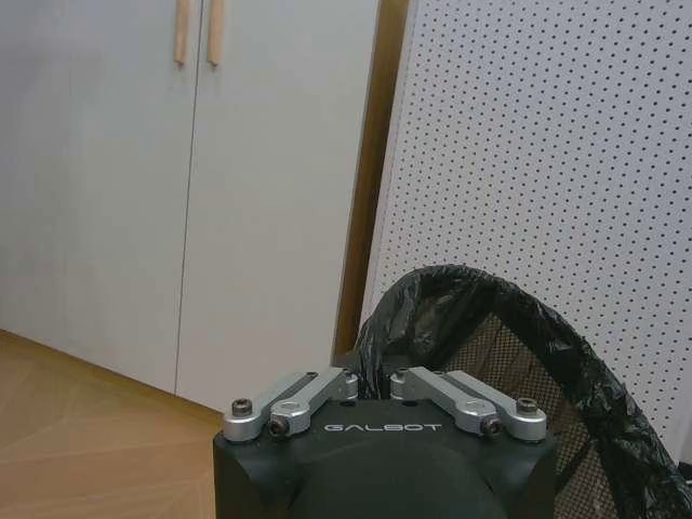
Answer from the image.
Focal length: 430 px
Would the spot at x=593, y=298 be more than 100cm from the camera in this shot? No.
Tell me how far into the scene the spot at x=157, y=255 sits, measured from the camera. [centimetres] 95.6
distance camera the spot at x=49, y=209
[centimetres] 104.8
So which is further, the spot at x=643, y=110 or the spot at x=146, y=291? spot at x=146, y=291
